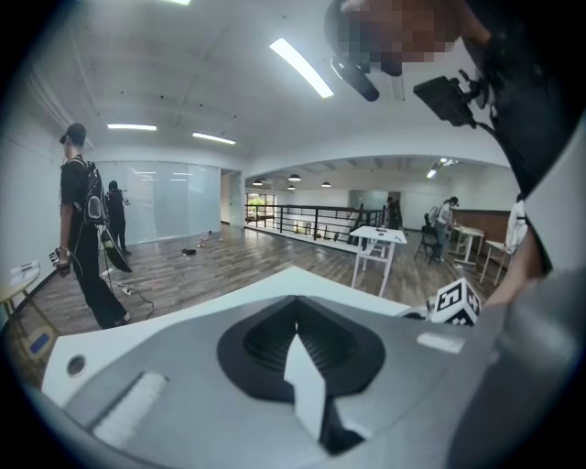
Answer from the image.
Query: Say the depth of pixel x=197, y=179. Roughly is fine.
Result: It's roughly 3.5 m from the lens.
Query: Say the depth of pixel x=335, y=183. Roughly is fine.
Result: It's roughly 4.4 m from the lens.
Query: Say the depth of pixel x=350, y=127. Roughly is fine.
Result: It's roughly 2.4 m from the lens.
Query: Say the depth of pixel x=329, y=204. Roughly is fine.
Result: It's roughly 4.6 m from the lens.
Query: Say the depth of pixel x=224, y=285. Roughly is fine.
Result: It's roughly 1.5 m from the lens.
